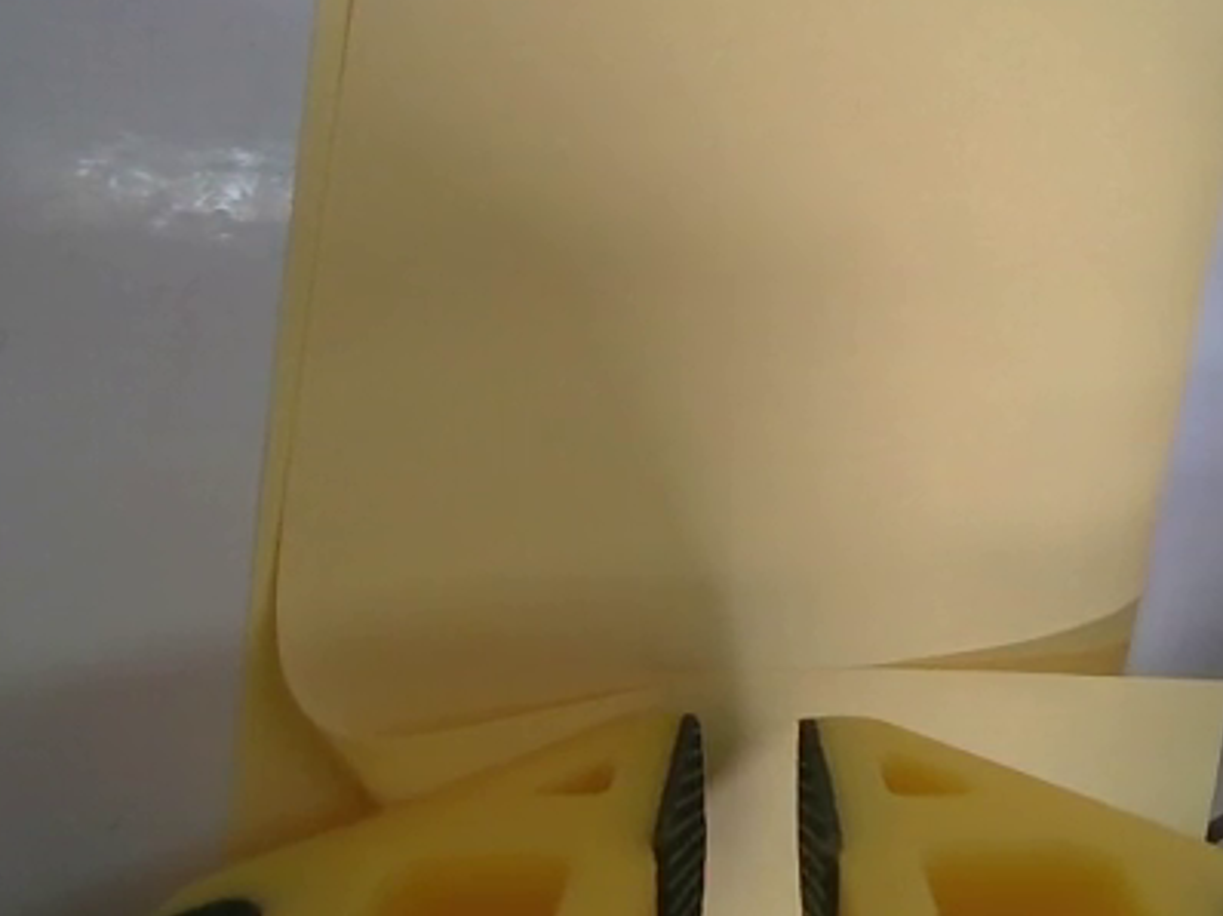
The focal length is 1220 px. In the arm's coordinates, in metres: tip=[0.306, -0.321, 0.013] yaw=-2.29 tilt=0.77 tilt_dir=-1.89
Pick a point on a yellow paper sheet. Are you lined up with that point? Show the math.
Yellow paper sheet: at (760, 213)
Going straight down, the gripper lands at: (713, 747)
Offset right in the picture ≈ 0.004 m
Offset up in the picture ≈ 0.042 m
Picture right, in the arm's axes = (cos(yaw), sin(yaw)) = (cos(-2.29), sin(-2.29)) = (-0.659, -0.752)
Picture up, in the arm's axes = (-sin(yaw), cos(yaw)) = (0.752, -0.659)
Move = offset right × picture right + offset up × picture up = 0.004 × (-0.659, -0.752) + 0.042 × (0.752, -0.659) = (0.029, -0.031) m
Goal = tip + move = (0.306, -0.321) + (0.029, -0.031) = (0.335, -0.352) m
Distance to move = √(0.029² + (-0.031)²) = 0.042 m
Lined up (within 0.02 m)? 0.042 ≥ 0.02, so no
